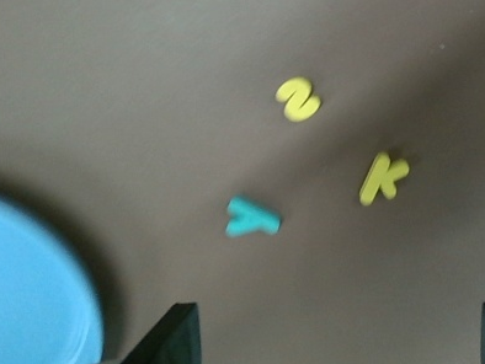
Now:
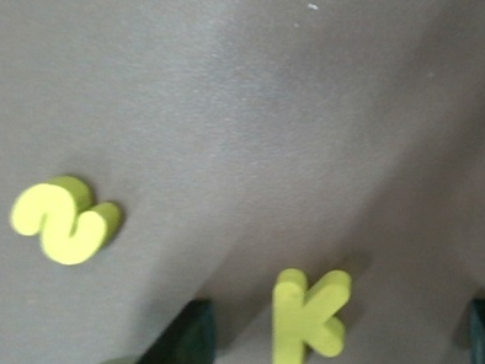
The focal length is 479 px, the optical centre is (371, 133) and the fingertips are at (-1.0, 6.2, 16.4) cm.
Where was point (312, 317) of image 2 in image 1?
[389, 177]
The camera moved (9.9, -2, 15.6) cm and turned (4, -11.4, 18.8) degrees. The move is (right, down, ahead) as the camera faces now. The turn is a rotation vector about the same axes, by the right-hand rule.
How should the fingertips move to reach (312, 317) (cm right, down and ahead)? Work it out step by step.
In image 1: (389, 177)
Lens distortion: small
Without the rotation = (389, 177) rotated by (-4, 11.4, -18.8) degrees = (505, 188)
Disparity in x = 505 − 312 = 193 px
Pixels from centre = 505 − 371 = 134 px
Depth = (focal length × move right − pixels from centre × move ahead) / disparity = (479 × 9.9 − 134 × 15.6) / 193 = (4742.1 − 2090.4) / 193 = 2651.7 / 193 = 13.7 cm
Right of the camera = (x − centre x) × depth / focal length = (312 − 371) × 13.7 / 479 = -1.7 cm
Down from the camera = (y − centre y) × depth / focal length = (317 − 133) × 13.7 / 479 = 5.3 cm
From the fingertips = (right, down, depth) − fingertips = (-1.7, 5.3, 13.7) − (-1.0, 6.2, 16.4) = (-0.7, -0.9, -2.7) cm
If I closed now, would that point be between the fingertips? maybe
